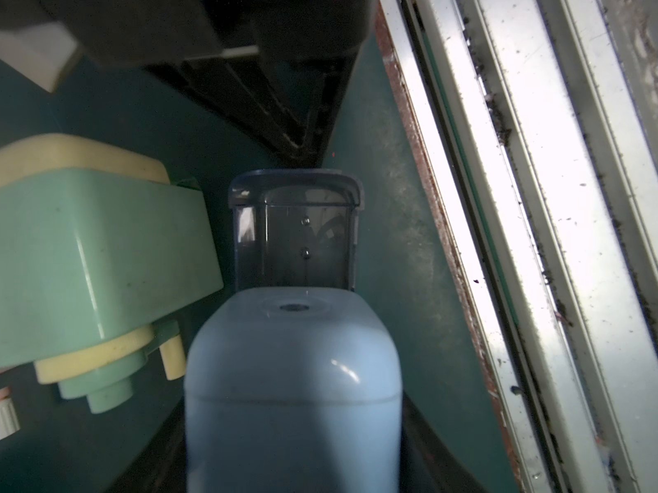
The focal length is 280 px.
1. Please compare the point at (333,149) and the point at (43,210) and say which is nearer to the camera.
point at (43,210)
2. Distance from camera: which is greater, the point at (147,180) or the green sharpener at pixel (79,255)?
point at (147,180)
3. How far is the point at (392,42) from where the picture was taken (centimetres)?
13.3
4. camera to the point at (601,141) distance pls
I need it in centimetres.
12.8
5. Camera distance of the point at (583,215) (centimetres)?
12.8
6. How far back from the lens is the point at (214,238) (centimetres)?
14.4
